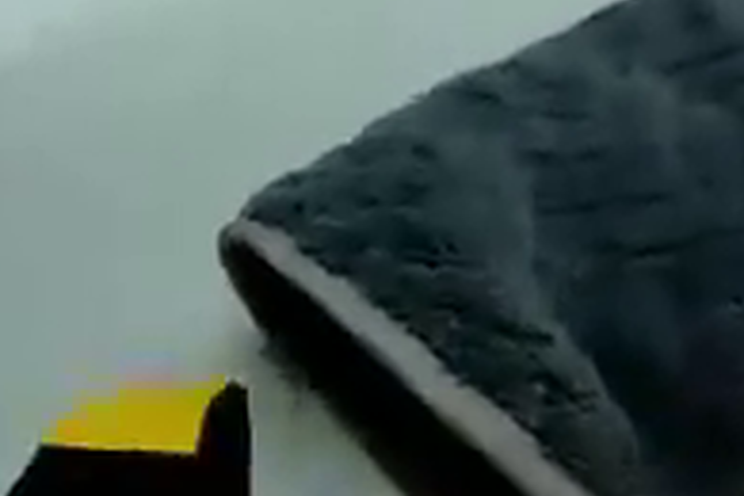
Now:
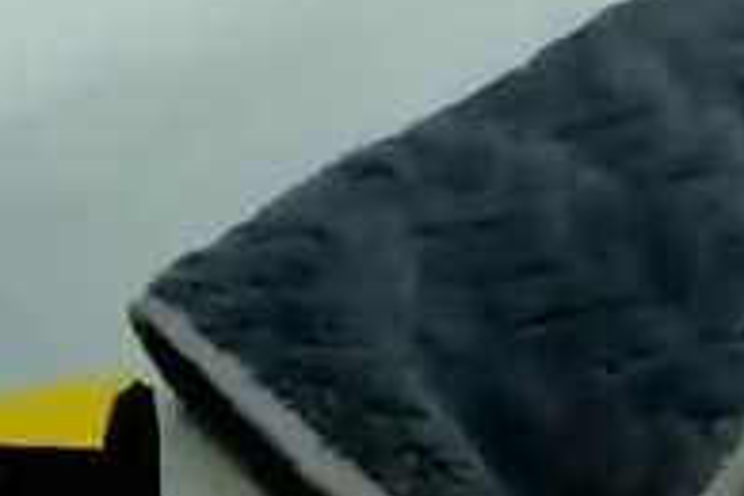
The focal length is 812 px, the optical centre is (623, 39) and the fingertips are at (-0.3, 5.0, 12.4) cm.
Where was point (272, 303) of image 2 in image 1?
[385, 223]
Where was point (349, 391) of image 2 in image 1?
[473, 314]
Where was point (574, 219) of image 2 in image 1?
[686, 150]
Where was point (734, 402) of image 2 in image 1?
out of view
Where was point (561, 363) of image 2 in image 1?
[681, 293]
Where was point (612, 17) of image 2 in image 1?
out of view
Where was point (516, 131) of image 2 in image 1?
[622, 63]
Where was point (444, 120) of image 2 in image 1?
[546, 49]
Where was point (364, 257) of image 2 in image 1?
[476, 180]
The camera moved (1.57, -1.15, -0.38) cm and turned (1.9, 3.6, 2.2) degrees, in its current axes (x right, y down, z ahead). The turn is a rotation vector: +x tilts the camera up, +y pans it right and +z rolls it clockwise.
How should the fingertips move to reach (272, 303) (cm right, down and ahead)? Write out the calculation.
In image 1: (385, 223)
Lens distortion: too large to triangulate
Depth by eye ≈ 15.0 cm
Right of the camera ≈ -7.2 cm
Down from the camera ≈ 5.4 cm
Offset = (right, down, depth) − fingertips = (-7.2, 5.4, 15.0) − (-0.3, 5.0, 12.4) = (-6.9, 0.4, 2.6) cm
Would the fingertips close on that exact spot? no
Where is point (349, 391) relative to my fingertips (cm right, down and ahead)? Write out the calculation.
In image 1: (473, 314)
Lens distortion: too large to triangulate
Depth by eye ≈ 13.3 cm
Right of the camera ≈ -5.0 cm
Down from the camera ≈ 6.5 cm
Offset = (right, down, depth) − fingertips = (-5.0, 6.5, 13.3) − (-0.3, 5.0, 12.4) = (-4.7, 1.5, 0.9) cm
Would the fingertips close on that exact spot? maybe
